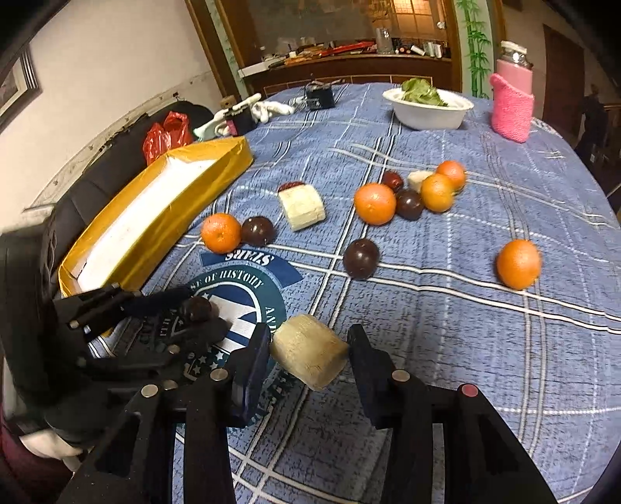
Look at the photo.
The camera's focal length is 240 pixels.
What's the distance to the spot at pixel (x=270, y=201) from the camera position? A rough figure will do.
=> 24 cm.
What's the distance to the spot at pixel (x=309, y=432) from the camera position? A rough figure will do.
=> 11 cm.
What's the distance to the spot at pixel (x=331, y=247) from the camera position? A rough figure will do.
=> 19 cm.
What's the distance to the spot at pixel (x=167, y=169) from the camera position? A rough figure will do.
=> 40 cm.
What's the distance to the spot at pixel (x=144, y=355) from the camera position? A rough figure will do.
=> 11 cm.
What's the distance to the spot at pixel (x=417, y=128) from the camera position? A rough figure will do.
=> 29 cm.
